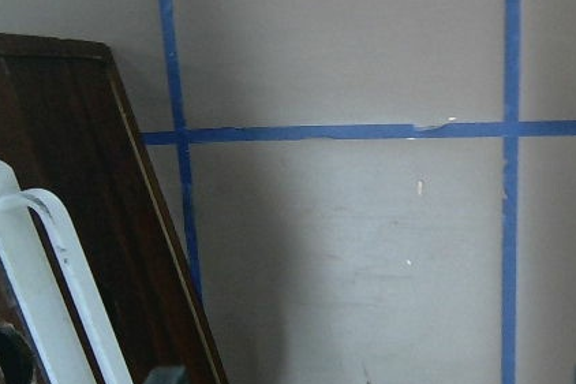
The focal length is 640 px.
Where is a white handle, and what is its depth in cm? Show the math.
Pixel: (4, 205)
Edge pixels: (22, 309), (93, 281)
Apparent size = √((93 − 22)² + (309 − 281)²) = 76 px
True size ≈ 3.8 cm
Depth = focal length × true size ÷ apparent size = 640 × 3.8 ÷ 76 = 32.0 cm
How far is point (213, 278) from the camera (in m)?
0.49
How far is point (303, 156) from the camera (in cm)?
45.1
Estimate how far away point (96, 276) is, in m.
0.40
